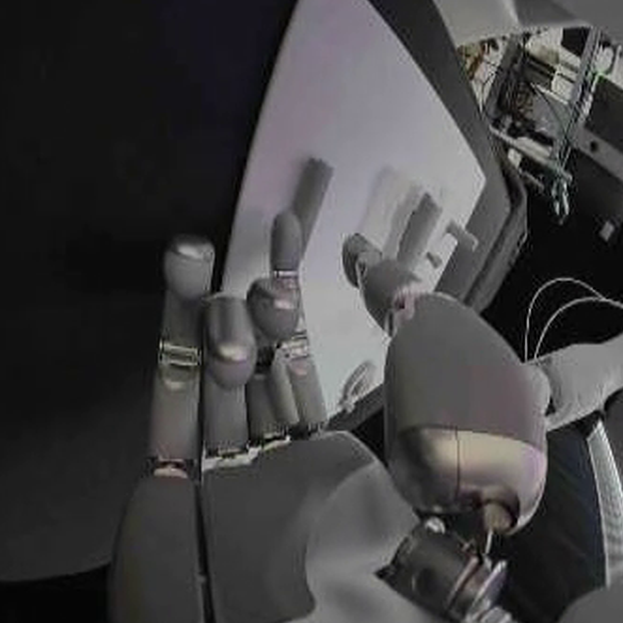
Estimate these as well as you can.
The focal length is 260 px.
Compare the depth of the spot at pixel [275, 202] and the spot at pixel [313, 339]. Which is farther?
spot at pixel [313, 339]
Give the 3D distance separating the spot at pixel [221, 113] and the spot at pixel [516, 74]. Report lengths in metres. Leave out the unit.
1.302
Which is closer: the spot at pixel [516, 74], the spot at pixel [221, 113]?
spot at pixel [221, 113]
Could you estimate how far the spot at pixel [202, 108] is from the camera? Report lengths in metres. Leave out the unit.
0.095
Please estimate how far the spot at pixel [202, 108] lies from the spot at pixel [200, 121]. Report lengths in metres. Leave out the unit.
0.005
